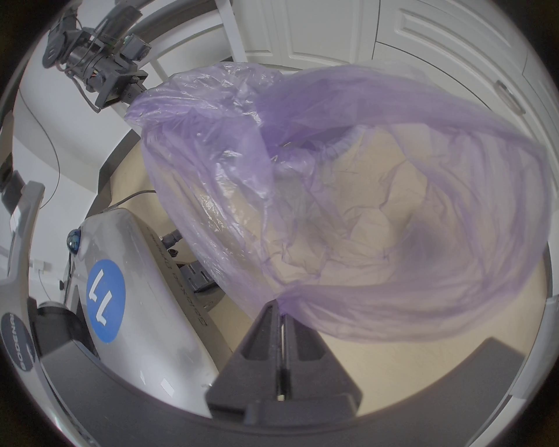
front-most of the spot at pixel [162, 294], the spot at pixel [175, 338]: the spot at pixel [175, 338]
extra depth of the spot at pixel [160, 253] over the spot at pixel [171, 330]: 7.2 centimetres
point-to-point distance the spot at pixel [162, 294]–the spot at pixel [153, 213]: 47.7 centimetres
